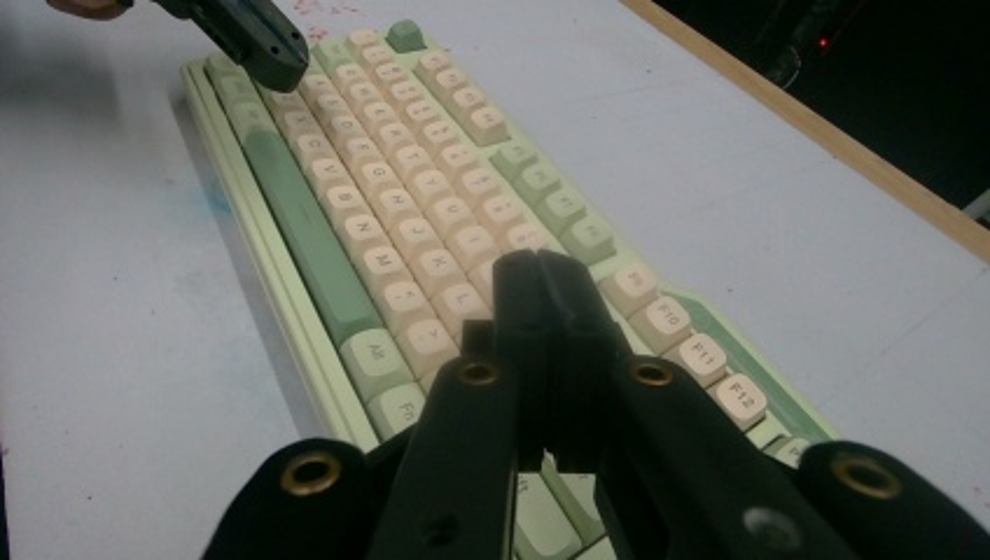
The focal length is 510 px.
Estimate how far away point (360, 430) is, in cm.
15.7
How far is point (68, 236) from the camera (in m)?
0.21
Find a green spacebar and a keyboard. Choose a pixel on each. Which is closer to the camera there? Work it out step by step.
Green spacebar: at (335, 285), depth ~ 18.4 cm
Keyboard: at (391, 180), depth ~ 22.2 cm
Compare the depths: 18.4 < 22.2
Closer: green spacebar
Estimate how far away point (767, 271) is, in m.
0.28
